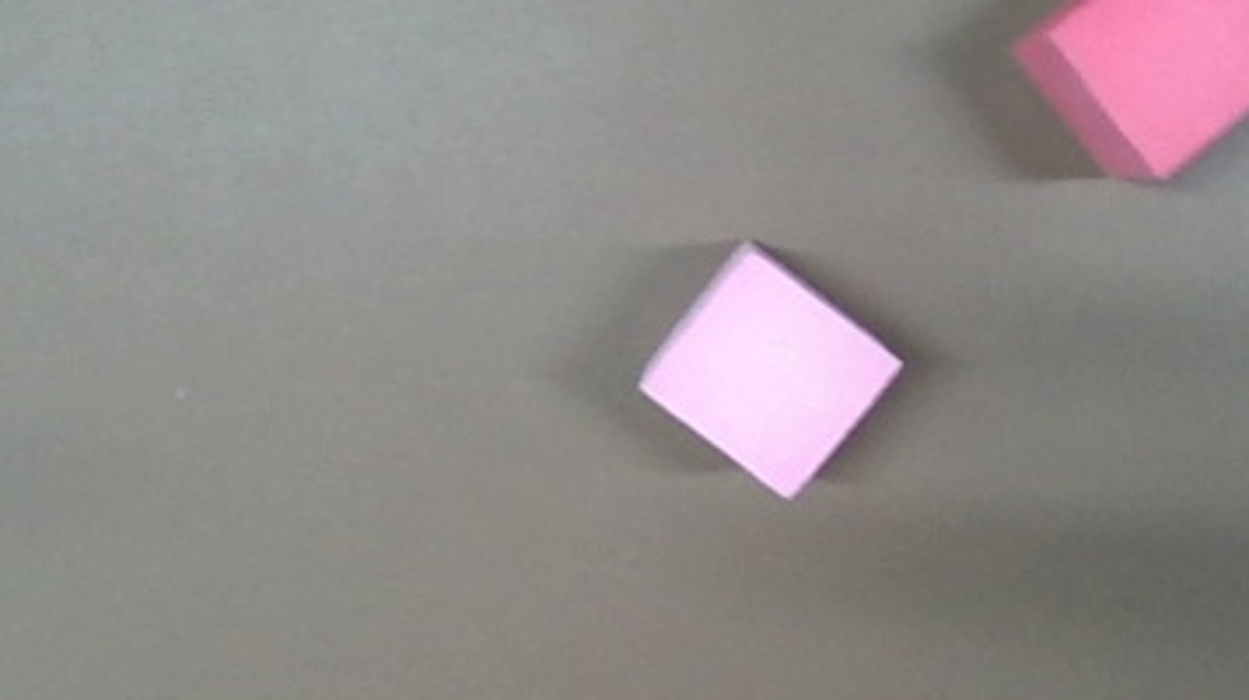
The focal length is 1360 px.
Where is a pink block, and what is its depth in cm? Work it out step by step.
Location: (771, 372)
Endpoints: (691, 312), (846, 432)
Apparent size = √((846 - 691)² + (432 - 312)²) = 196 px
Real size ≈ 6.5 cm
Distance = focal length × real size / apparent size = 1360 × 6.5 / 196 = 45.1 cm
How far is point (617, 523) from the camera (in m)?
0.524
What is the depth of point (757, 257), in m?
0.447
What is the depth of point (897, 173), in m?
0.497
